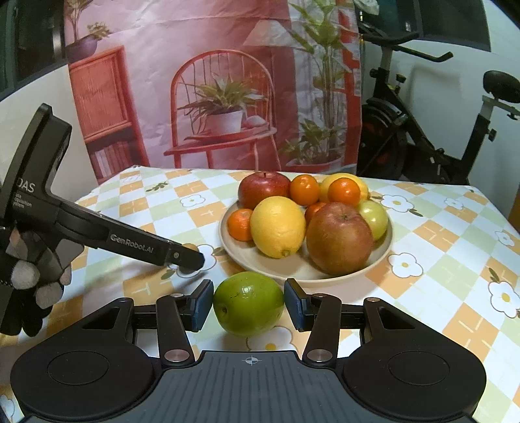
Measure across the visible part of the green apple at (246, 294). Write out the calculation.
Real span ~ 3.8 cm
Opposite edges: (240, 272), (257, 335)
Span in pixels = sqrt((257 - 240)**2 + (335 - 272)**2) = 65 px
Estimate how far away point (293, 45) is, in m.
0.783
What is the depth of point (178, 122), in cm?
79.3
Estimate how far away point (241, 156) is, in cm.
96.4
